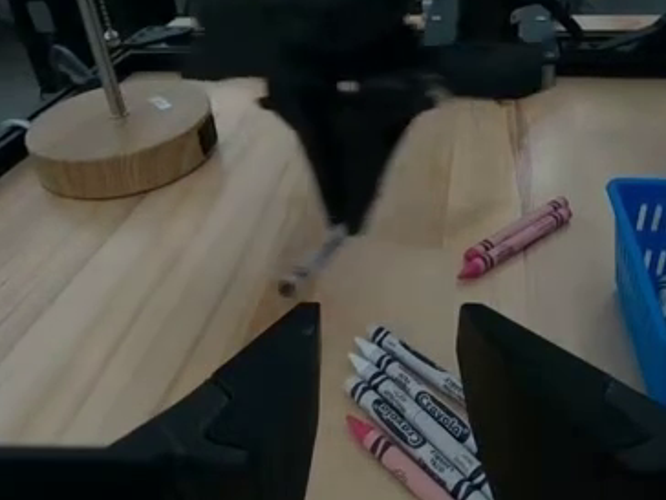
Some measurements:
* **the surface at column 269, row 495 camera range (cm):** 6
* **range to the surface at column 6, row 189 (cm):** 44
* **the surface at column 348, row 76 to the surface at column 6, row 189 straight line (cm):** 31
